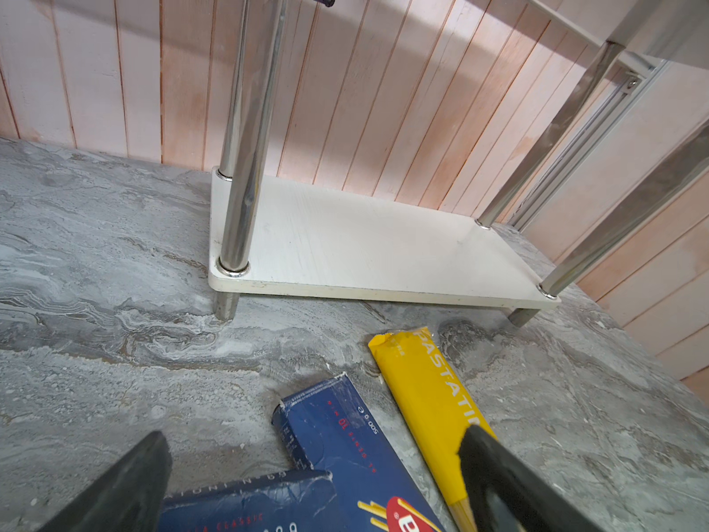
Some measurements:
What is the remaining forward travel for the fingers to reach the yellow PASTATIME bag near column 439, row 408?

140 mm

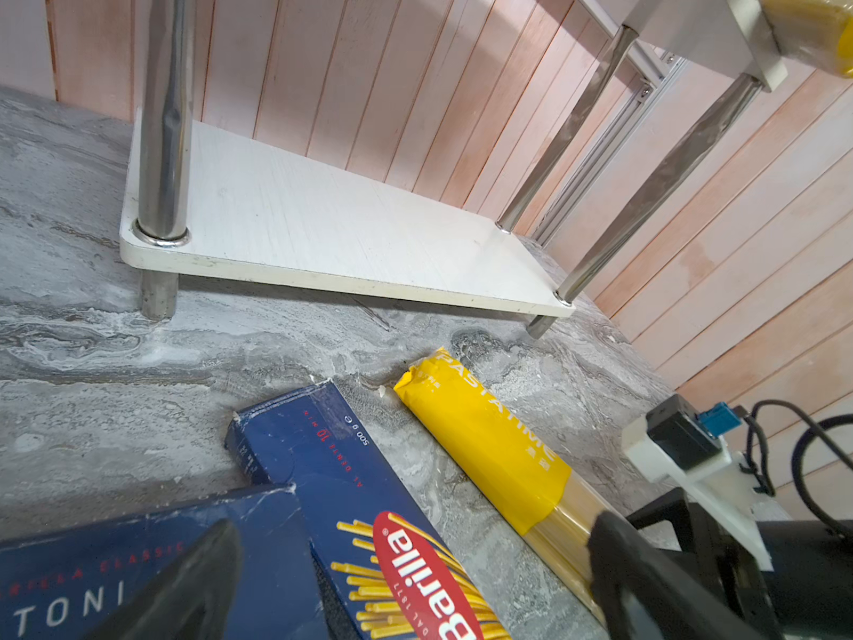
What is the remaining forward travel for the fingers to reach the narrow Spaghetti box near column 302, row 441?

101 mm

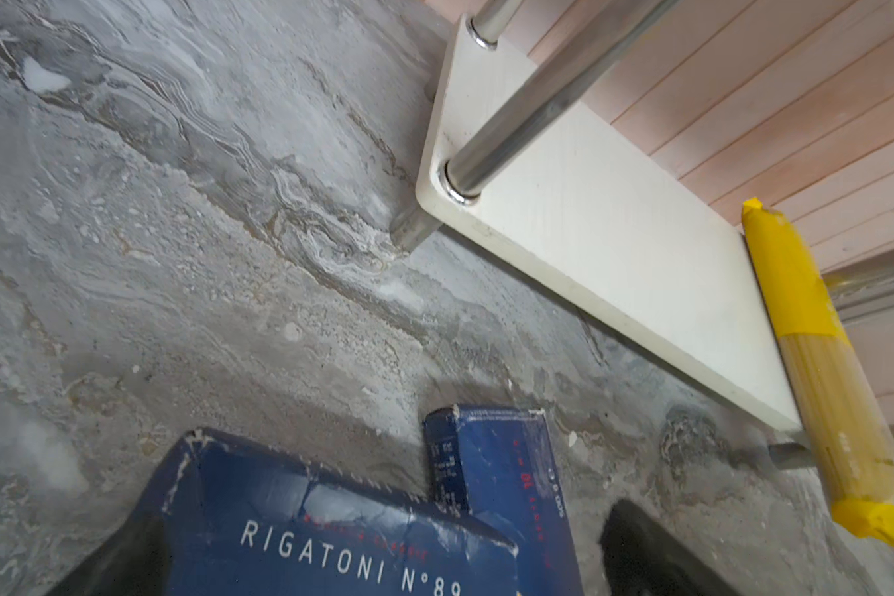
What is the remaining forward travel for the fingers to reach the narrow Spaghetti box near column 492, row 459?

106 mm

